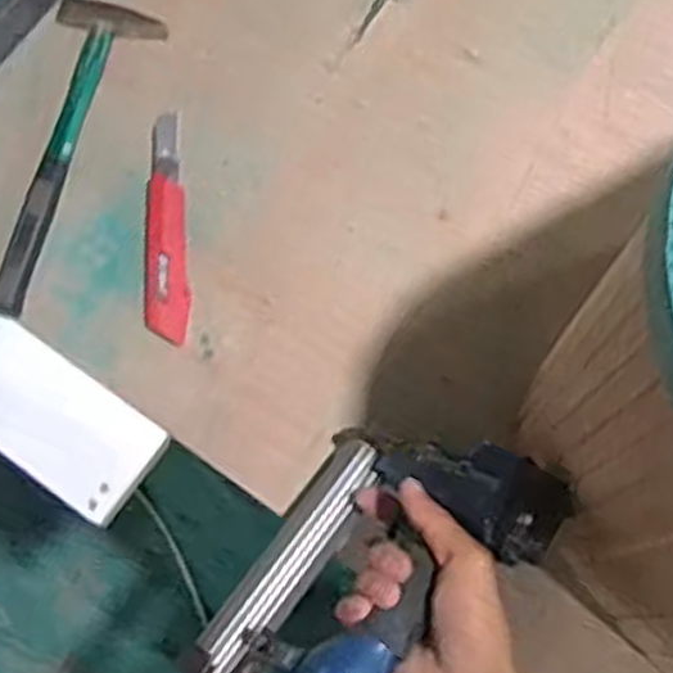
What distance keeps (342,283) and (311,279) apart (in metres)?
0.02

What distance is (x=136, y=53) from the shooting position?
0.79 meters

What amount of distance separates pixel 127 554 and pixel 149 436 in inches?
31.91

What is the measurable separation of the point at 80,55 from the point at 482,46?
33.1 centimetres

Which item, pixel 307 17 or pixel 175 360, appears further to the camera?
pixel 307 17

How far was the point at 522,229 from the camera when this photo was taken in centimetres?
75.1

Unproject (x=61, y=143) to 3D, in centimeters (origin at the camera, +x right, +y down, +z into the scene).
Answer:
(-22.2, -15.5, 76.8)

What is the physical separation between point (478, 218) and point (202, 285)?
0.22 metres

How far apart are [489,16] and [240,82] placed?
0.710 ft

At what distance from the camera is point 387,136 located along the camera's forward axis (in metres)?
0.78

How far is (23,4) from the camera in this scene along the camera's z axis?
0.79 meters

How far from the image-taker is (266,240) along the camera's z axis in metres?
0.75

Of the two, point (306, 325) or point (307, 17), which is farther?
point (307, 17)

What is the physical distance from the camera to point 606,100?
77.8 centimetres

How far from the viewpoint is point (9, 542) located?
4.890 ft

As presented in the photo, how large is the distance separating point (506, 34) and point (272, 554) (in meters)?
0.47

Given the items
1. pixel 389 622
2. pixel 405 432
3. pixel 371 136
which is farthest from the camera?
pixel 371 136

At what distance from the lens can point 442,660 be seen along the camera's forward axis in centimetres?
53.2

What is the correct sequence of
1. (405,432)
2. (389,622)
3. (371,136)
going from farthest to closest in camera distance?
1. (371,136)
2. (405,432)
3. (389,622)

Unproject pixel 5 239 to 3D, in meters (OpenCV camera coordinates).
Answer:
(-0.258, -0.076, 0.743)

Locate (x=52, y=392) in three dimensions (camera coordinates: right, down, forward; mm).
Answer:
(-218, 43, 724)

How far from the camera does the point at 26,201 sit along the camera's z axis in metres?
0.75
